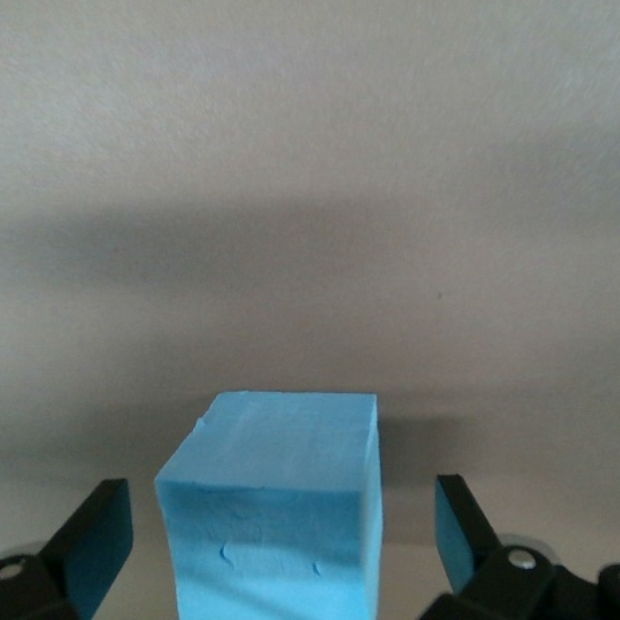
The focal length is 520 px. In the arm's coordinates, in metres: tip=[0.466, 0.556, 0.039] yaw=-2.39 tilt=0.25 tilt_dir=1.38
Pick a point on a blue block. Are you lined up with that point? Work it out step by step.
Blue block: pixel (269, 506)
Going straight down, the gripper lands at: (284, 489)
Gap right in the picture ≈ 0.004 m
Gap up in the picture ≈ 0.015 m (measured in the arm's xy plane; from this camera angle, the point appears below the landing spot)
Picture right, in the arm's axes = (cos(yaw), sin(yaw)) = (cos(-2.39), sin(-2.39)) = (-0.731, -0.683)
Picture up, in the arm's axes = (-sin(yaw), cos(yaw)) = (0.683, -0.731)
Move = gap right × picture right + gap up × picture up = 0.004 × (-0.731, -0.683) + 0.015 × (0.683, -0.731) = (0.007, -0.014) m
New position = tip + move = (0.466, 0.556) + (0.007, -0.014) = (0.473, 0.542) m
Distance to move = √(0.007² + (-0.014)²) = 0.016 m
Lined up (within 0.02 m)? 0.016 < 0.02, so yes
